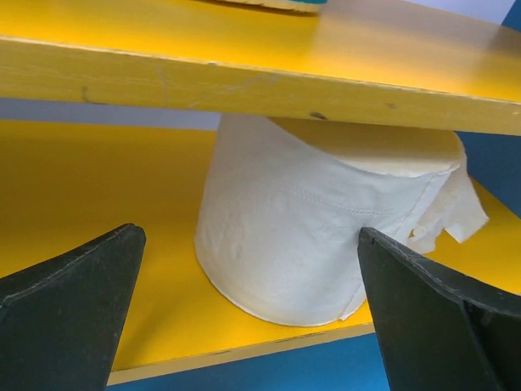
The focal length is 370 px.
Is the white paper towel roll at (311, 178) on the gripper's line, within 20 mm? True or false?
False
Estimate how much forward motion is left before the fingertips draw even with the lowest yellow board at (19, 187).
55 mm
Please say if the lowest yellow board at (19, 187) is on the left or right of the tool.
Left
